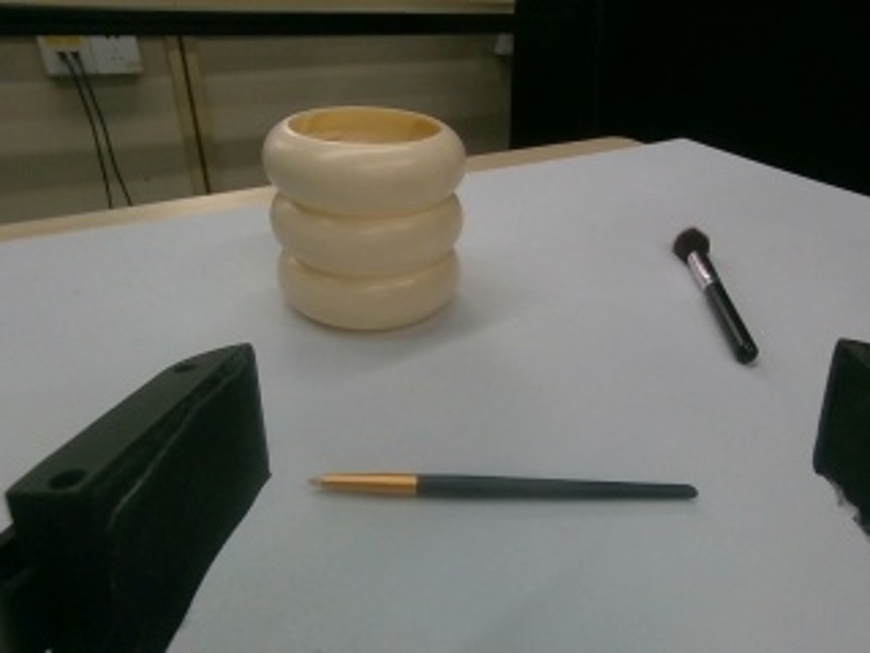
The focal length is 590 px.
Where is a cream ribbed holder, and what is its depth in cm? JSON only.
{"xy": [362, 161], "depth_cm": 26.9}
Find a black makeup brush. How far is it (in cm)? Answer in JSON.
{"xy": [691, 246], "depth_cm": 41.9}
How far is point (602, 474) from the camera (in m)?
0.24
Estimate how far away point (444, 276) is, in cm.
32.6
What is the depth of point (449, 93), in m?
1.83
